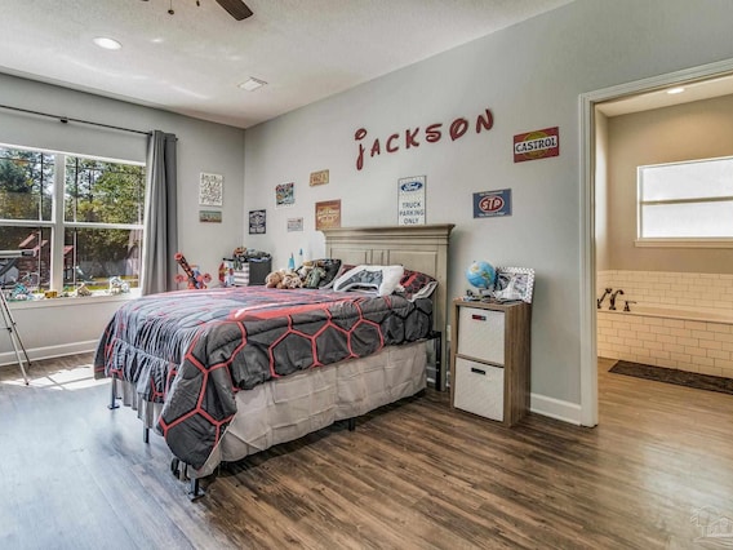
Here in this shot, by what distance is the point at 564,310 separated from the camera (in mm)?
2810

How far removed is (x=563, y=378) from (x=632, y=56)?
202cm

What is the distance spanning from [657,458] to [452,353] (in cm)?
123

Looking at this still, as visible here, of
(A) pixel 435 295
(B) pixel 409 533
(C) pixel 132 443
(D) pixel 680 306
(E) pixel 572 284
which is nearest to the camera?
(B) pixel 409 533

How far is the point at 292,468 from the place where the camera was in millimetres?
2125

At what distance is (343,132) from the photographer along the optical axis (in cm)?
417

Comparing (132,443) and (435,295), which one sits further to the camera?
(435,295)

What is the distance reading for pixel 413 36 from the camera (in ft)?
10.3

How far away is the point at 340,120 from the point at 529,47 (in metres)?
1.89

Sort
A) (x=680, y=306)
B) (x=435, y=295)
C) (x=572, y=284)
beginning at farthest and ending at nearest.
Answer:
(x=680, y=306)
(x=435, y=295)
(x=572, y=284)

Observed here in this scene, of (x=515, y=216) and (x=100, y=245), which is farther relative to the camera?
(x=100, y=245)

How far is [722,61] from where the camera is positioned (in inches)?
89.1

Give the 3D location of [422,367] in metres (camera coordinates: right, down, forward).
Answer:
(0.43, 0.71, 3.22)

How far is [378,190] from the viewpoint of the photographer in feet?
12.7

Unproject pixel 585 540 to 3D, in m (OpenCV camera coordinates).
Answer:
(0.83, 1.00, 1.61)

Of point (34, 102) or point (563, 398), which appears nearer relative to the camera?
point (563, 398)

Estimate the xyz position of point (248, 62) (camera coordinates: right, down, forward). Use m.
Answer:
(-1.01, -1.81, 3.52)

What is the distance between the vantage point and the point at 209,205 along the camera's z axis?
514 centimetres

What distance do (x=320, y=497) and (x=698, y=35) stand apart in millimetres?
3078

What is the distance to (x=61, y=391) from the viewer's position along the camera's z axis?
313cm

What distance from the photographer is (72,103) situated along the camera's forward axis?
161 inches

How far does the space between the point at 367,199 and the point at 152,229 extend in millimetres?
2451

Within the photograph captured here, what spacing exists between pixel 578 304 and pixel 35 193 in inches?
193
